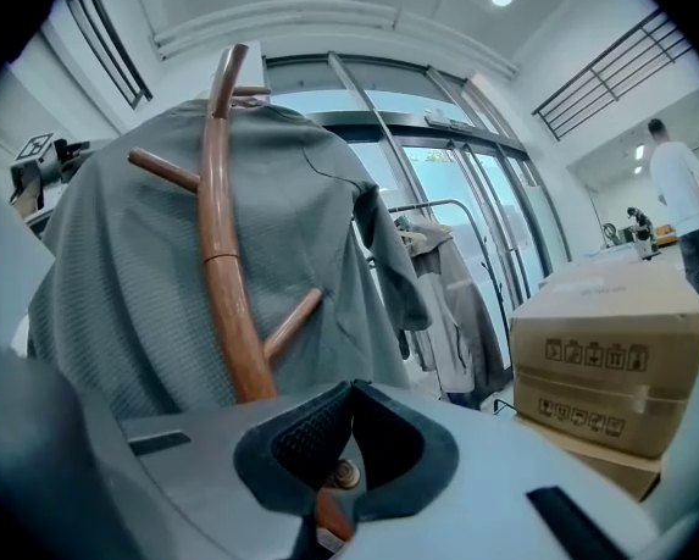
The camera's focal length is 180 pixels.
| pixel x=223, y=277 depth value | 134 mm |
| depth gap pixel x=493, y=167 vs pixel x=384, y=126 | 357 mm |
| pixel x=405, y=277 distance from viewpoint | 317 mm |
| closer to camera (pixel x=333, y=251 vs pixel x=309, y=310) | Pixel x=309, y=310 |
| pixel x=314, y=348 depth from viewpoint | 194 mm |
